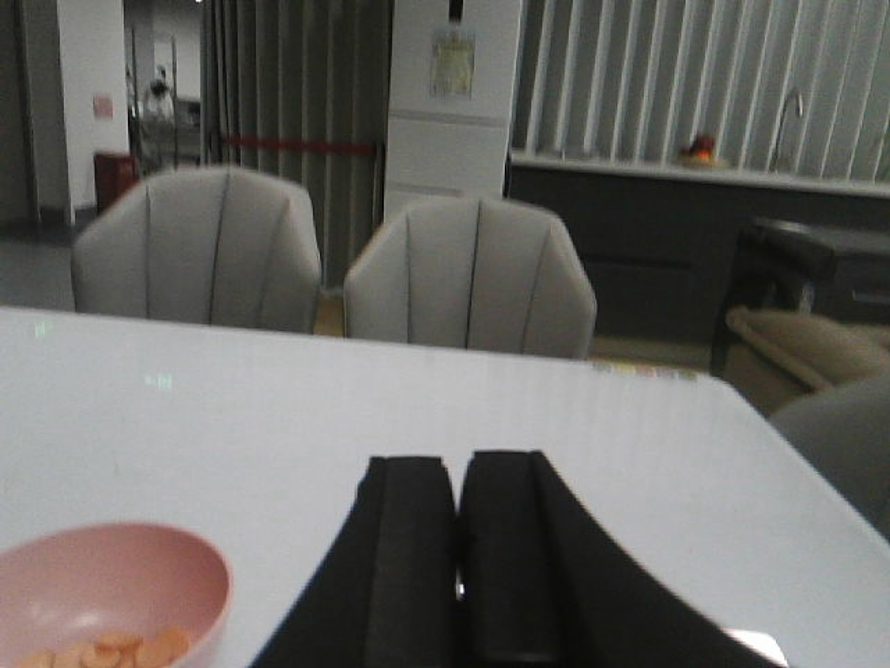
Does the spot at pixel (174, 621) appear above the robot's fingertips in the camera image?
no
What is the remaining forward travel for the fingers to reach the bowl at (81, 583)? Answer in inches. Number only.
8.1
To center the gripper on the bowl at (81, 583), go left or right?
left
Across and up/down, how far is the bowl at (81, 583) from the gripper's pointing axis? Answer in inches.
left by 8.0, down by 7.8
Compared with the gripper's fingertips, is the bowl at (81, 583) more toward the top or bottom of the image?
bottom
